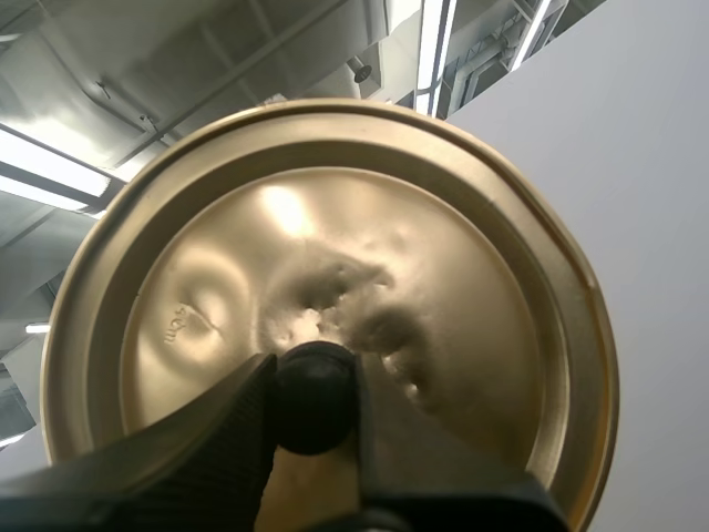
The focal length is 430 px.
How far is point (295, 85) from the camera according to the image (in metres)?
2.001

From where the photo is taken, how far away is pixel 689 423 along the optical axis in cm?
33.3

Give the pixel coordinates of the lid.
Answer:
[332, 222]

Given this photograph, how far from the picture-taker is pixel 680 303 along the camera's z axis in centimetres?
34.3

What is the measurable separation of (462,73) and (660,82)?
290.1cm

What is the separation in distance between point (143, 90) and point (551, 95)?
1.716 m

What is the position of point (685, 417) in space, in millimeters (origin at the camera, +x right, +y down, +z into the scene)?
(253, 121, 334)

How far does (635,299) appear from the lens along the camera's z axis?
1.139ft

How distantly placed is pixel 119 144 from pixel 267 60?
2.383 ft

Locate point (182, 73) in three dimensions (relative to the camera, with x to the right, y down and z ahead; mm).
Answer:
(-707, -745, 1676)

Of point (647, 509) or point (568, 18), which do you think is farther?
point (568, 18)

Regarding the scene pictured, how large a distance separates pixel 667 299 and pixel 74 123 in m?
1.958

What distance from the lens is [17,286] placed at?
7.761 feet

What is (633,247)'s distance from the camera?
0.353 meters

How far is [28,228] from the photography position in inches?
83.66

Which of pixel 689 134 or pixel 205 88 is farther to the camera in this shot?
pixel 205 88

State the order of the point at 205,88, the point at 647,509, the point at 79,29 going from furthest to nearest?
the point at 205,88
the point at 79,29
the point at 647,509

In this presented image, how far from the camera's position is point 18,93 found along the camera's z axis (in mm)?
1455
